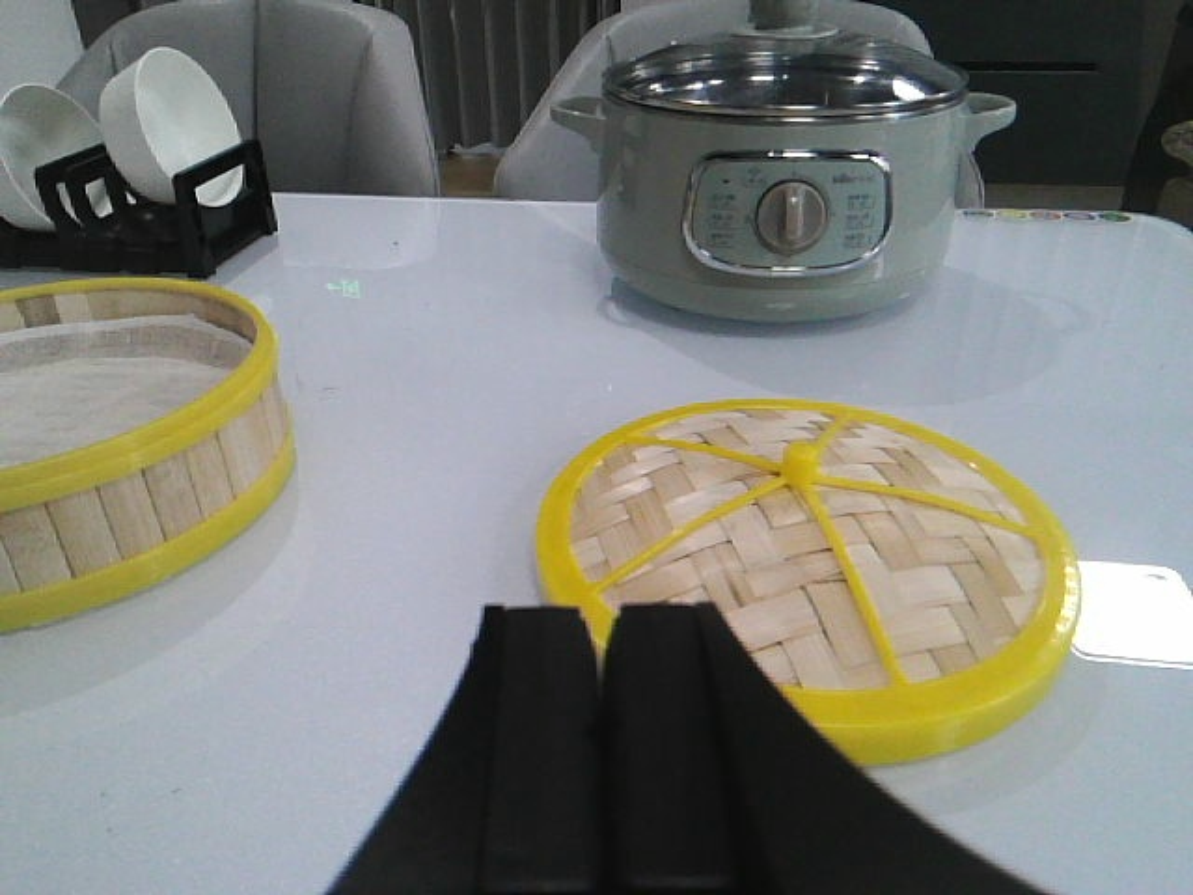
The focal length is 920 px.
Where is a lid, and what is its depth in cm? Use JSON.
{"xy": [891, 577], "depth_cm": 33.7}
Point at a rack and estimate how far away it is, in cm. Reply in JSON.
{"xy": [189, 237], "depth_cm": 68.4}
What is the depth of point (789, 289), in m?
0.561
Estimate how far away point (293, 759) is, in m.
0.309
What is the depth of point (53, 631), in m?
0.366
